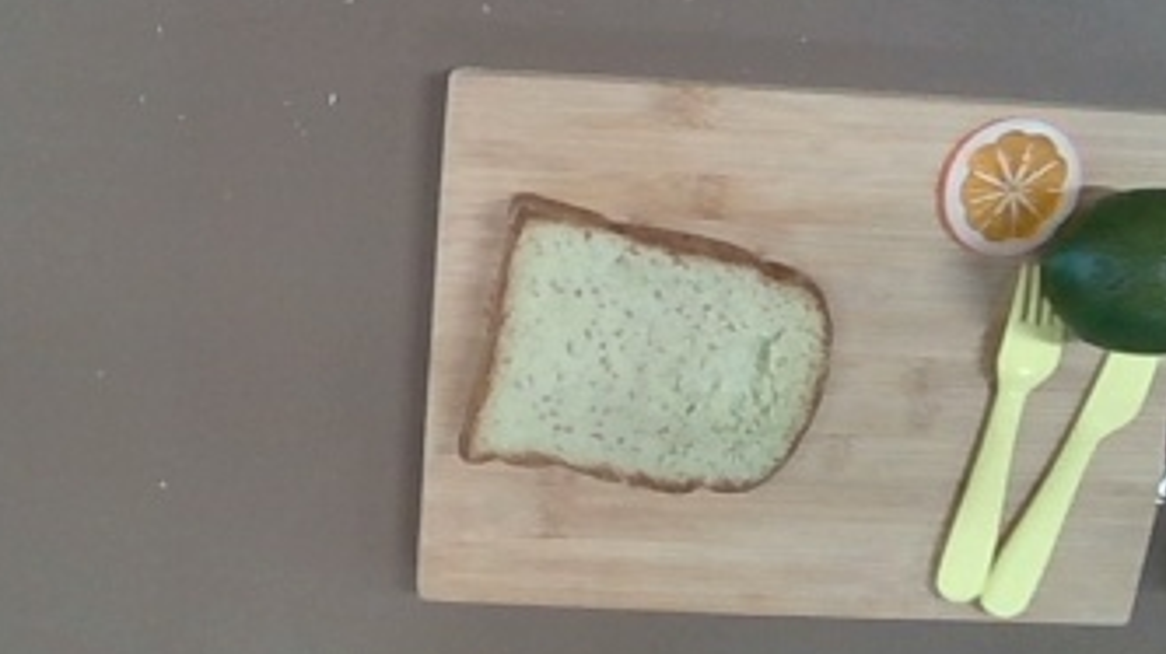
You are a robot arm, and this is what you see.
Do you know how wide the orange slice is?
approx. 5.6 cm
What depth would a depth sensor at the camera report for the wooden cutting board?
approx. 55.4 cm
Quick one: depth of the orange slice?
approx. 55.0 cm
